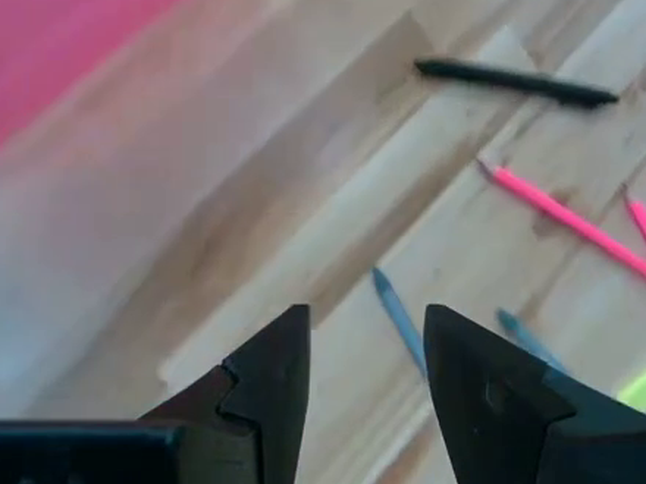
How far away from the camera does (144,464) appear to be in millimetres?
35

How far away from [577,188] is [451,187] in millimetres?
93

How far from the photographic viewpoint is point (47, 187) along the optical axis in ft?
0.71

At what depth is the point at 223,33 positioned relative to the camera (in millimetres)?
238

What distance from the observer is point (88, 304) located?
0.728ft

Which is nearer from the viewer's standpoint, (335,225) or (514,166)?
(335,225)

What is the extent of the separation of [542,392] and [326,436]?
0.21 m

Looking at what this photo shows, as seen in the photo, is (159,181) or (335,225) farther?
(335,225)

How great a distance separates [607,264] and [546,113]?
10.8 centimetres

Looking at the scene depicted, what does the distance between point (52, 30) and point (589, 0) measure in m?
0.31

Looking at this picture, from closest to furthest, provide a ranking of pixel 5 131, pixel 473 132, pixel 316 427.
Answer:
1. pixel 5 131
2. pixel 316 427
3. pixel 473 132

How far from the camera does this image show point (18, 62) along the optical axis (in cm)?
21.2

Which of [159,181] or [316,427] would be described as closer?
[159,181]

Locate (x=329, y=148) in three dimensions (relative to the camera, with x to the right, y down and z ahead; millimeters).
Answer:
(4, -50, 254)

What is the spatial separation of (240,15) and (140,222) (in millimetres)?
114

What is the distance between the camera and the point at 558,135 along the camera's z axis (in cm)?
29.7

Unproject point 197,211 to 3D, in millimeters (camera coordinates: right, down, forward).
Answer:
(-62, -15, 235)

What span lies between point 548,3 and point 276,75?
18.2cm

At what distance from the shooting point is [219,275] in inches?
9.40

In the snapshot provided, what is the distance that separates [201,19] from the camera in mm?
234

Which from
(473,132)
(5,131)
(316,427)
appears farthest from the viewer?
(473,132)

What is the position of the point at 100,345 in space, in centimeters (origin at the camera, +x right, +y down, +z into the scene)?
(-10.4, 4.9, 22.4)

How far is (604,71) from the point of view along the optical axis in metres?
0.31
